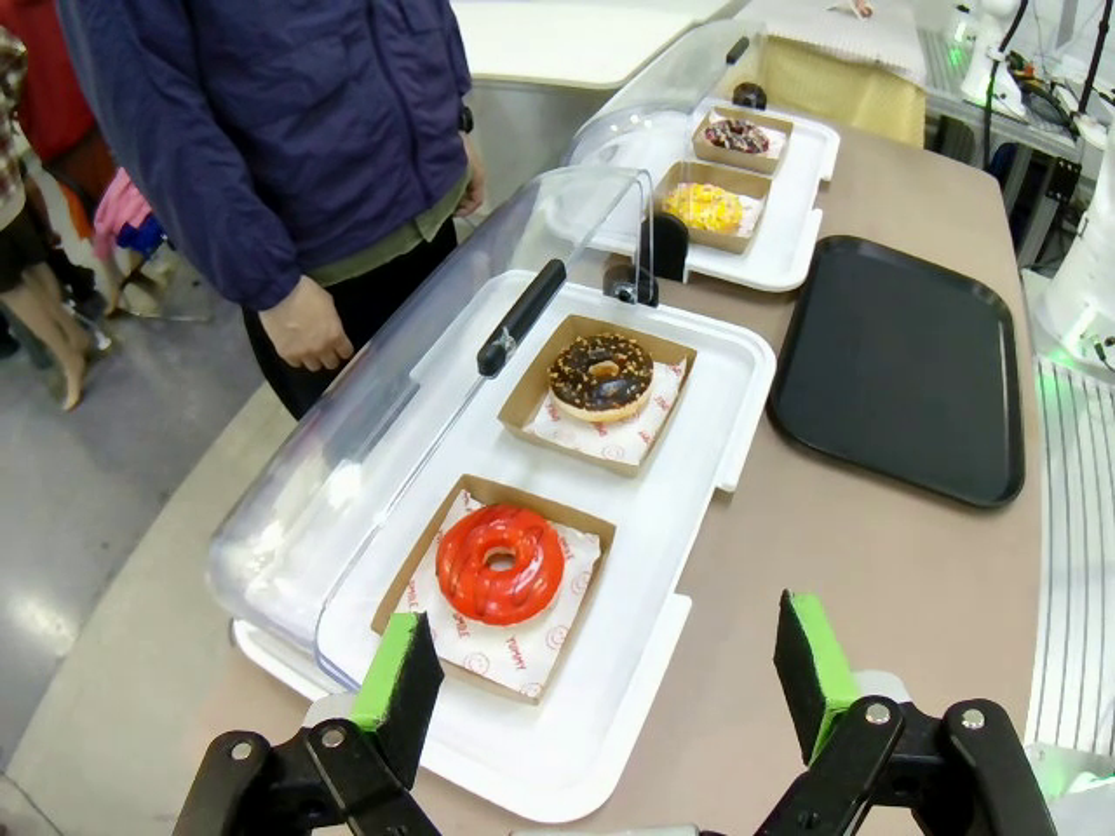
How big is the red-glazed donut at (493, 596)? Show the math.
Real span ~ 8.9 cm
Opposite edges: (438, 565), (563, 565)
Span in pixels = 563 - 438 = 125 px
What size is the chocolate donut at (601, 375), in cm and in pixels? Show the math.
Real span ~ 9.0 cm
Opposite edges: (549, 377), (652, 377)
Span in pixels = 652 - 549 = 103 px
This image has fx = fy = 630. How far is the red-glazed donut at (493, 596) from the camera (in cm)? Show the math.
Depth = focal length * real span / span in pixels = 630 * 8.9 / 125 = 44.9 cm
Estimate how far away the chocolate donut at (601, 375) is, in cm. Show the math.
Depth = focal length * real span / span in pixels = 630 * 9.0 / 103 = 55.0 cm
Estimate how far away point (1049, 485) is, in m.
0.614
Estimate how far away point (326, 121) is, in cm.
58.8
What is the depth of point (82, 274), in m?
2.057
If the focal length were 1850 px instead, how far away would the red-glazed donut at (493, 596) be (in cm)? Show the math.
Depth = focal length * real span / span in pixels = 1850 * 8.9 / 125 = 131.7 cm
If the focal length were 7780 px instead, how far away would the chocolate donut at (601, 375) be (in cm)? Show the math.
Depth = focal length * real span / span in pixels = 7780 * 9.0 / 103 = 679.8 cm
